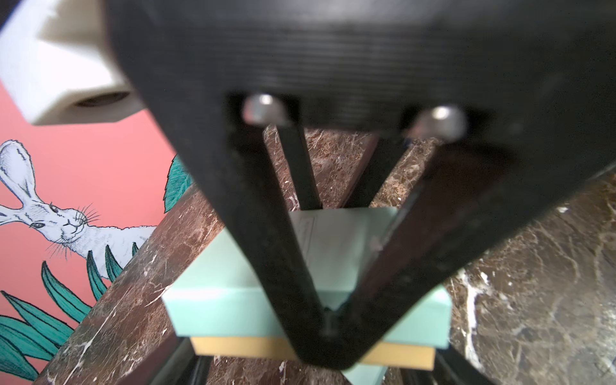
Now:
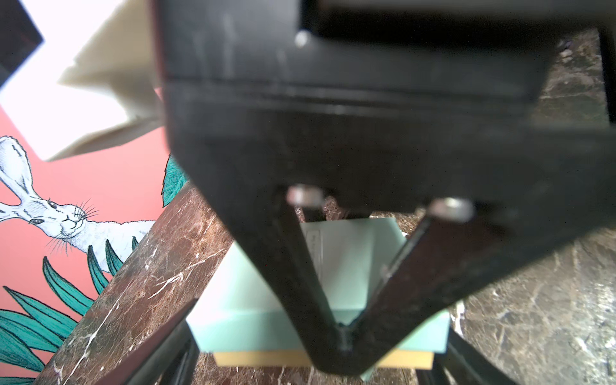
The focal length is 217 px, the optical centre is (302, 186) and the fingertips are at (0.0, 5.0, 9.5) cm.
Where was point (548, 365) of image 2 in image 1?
out of view
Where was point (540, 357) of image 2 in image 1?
[562, 380]
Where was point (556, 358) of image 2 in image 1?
[581, 380]
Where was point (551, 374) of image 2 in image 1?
out of view
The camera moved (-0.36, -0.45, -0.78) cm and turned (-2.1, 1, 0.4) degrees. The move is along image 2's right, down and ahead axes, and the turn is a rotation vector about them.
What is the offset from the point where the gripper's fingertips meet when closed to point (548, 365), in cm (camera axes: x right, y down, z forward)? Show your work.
Same point in image 1: out of view, so can't triangulate
Estimated depth ≈ 15.7 cm
Right of the camera ≈ 17.9 cm
Down from the camera ≈ 12.2 cm
From the fingertips = (right, down, depth) - fingertips = (17.9, 12.2, 15.7) - (0.0, 5.0, 9.5) = (17.9, 7.2, 6.2) cm
Would closing now pinch that exact spot? no
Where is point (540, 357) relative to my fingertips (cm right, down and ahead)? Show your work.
Same point in image 1: (562, 380)
Lens distortion: small
Without the rotation = (562, 380) rotated by (2.1, -1, -0.4) degrees = (547, 361)
Disparity in x = 547 - 540 = 7 px, too small to triangulate
Estimated depth ≈ 16.1 cm
Right of the camera ≈ 17.7 cm
Down from the camera ≈ 11.9 cm
From the fingertips = (right, down, depth) - fingertips = (17.7, 11.9, 16.1) - (0.0, 5.0, 9.5) = (17.7, 6.9, 6.6) cm
Would closing now pinch that exact spot? no
